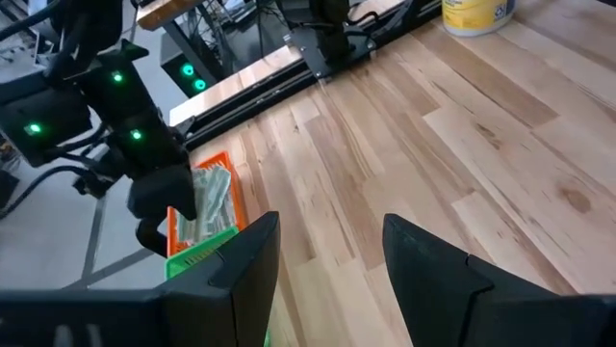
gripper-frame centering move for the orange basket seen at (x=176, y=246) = 0.20 meters left, 0.18 meters down
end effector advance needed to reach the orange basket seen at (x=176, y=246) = 0.28 meters
